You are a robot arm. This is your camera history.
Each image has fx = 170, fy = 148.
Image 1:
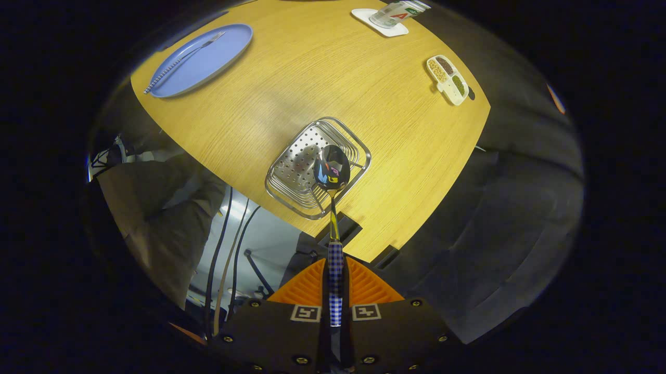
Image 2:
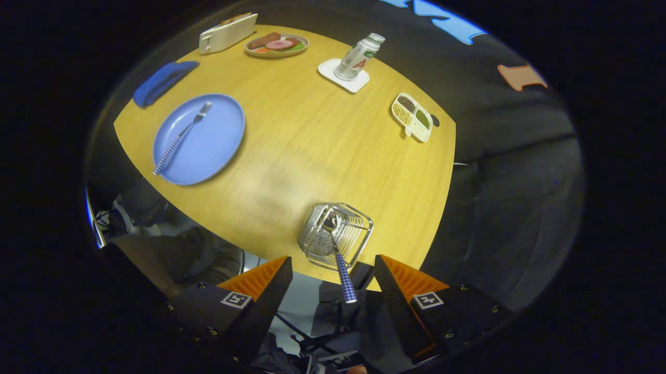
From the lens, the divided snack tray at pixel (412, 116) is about 16.6 in away.
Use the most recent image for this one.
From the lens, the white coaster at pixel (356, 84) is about 14.3 in away.
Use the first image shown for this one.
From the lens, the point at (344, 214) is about 12.0 in away.
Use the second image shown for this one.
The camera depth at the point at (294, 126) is 12.1 in.
